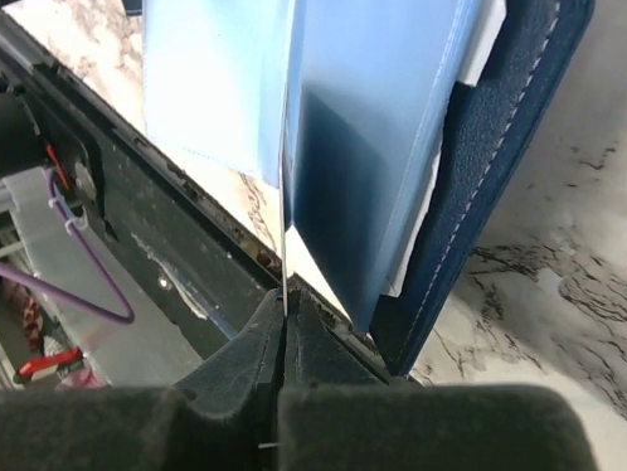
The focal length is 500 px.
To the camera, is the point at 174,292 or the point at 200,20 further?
the point at 174,292

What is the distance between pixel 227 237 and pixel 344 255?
14.3cm

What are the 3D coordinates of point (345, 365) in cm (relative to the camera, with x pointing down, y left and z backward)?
(2.3, -0.6, -8.7)

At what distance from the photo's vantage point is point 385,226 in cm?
12.0

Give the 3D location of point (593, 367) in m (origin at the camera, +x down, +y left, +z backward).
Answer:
(0.034, -0.072, -0.127)

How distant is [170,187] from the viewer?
11.64 inches

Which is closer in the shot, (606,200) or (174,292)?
(606,200)

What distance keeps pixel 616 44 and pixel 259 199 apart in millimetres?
145

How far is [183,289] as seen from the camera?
0.320 metres

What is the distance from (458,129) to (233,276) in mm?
187

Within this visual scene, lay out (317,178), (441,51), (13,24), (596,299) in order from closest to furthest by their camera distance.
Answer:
(441,51) → (596,299) → (317,178) → (13,24)

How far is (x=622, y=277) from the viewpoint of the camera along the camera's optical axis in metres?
0.111

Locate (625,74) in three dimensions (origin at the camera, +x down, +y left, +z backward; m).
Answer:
(-0.031, -0.060, -0.094)

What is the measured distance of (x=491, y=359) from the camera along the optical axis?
0.497ft

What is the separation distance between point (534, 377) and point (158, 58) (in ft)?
0.520

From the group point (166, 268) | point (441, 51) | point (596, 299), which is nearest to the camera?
point (441, 51)

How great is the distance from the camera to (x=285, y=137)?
0.495ft

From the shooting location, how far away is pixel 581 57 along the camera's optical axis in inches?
3.89

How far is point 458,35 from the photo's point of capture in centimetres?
9.2

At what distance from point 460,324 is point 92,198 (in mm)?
309

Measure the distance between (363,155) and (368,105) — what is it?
0.012 metres

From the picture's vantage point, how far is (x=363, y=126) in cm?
12.1

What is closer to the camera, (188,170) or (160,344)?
(188,170)
